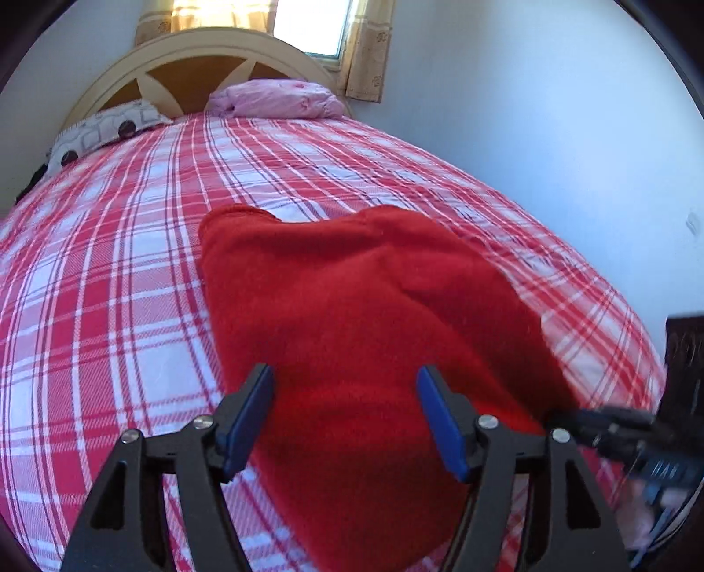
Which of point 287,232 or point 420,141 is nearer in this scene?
point 287,232

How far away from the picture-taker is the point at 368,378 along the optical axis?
11.9cm

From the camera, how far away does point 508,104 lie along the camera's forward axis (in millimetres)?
1042

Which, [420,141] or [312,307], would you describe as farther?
[420,141]

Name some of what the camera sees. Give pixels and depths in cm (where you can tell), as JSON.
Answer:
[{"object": "cream headboard", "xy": [198, 49]}, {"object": "red knitted garment", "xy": [352, 308], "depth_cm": 14.8}, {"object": "pink pillow", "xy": [277, 99], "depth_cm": 86.0}, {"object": "white wall", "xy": [550, 132]}, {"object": "patterned grey pillow", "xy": [101, 130]}]

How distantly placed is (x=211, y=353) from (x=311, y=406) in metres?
0.10

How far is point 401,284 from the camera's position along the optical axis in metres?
0.17

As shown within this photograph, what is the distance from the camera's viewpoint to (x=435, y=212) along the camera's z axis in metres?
0.42

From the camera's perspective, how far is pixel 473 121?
4.305 ft

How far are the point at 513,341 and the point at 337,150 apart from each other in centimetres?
62.0

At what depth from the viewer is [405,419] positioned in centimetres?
10.5

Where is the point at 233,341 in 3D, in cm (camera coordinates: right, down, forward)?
(-6.0, 2.2, 13.6)

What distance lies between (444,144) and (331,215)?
68.94 inches

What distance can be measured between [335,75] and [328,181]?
4.559ft

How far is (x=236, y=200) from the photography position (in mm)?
337

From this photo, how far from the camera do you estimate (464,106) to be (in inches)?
51.81

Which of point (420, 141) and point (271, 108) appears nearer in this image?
point (271, 108)

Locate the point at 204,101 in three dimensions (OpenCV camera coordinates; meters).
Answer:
(-0.746, -1.068, 1.006)
